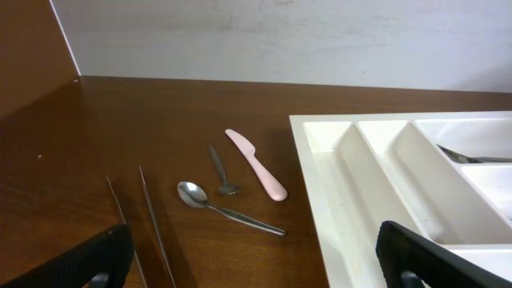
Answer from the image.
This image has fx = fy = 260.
Q: From the camera's perspective, does the hand sit right or left of the tray @ (381,175)?
A: left
Q: In image coordinates, is the tray @ (381,175) located right or left of the thin metal utensil @ (118,205)?
A: right
Q: Is the spoon @ (193,195) inside the sphere of radius 100 mm centered on the gripper fingertips? (yes/no)
A: No.
